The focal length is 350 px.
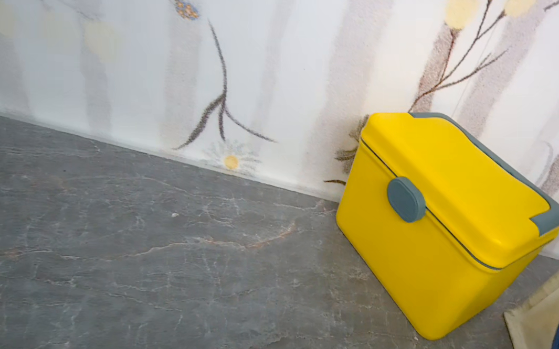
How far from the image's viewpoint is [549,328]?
0.311 meters

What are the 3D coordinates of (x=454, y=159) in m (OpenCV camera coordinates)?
(0.183, -0.016, 0.342)

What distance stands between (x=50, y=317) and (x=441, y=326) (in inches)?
13.48

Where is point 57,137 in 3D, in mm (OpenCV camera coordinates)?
(-248, -36, 486)

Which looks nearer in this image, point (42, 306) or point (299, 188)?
point (42, 306)

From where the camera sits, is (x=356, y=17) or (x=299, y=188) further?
(x=299, y=188)

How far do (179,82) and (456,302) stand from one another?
0.408 m

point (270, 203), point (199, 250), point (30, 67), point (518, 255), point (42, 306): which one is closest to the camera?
point (518, 255)

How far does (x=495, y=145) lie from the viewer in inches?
18.83

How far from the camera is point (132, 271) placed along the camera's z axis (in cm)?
35.7

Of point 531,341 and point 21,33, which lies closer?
point 531,341

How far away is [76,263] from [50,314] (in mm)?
49

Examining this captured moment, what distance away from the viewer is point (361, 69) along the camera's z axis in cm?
45.4

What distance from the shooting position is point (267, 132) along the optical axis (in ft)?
1.666

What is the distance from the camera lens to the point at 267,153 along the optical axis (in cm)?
52.2

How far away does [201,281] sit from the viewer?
36.0 centimetres

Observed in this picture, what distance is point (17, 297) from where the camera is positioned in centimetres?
32.4

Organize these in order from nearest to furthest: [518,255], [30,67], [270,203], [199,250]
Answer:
[518,255]
[199,250]
[270,203]
[30,67]

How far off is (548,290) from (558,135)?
0.247 m

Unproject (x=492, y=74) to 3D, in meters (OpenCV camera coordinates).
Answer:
(0.283, -0.126, 0.433)

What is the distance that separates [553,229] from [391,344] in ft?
0.650

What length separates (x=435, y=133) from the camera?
0.380 meters

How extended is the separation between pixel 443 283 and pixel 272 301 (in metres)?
0.170
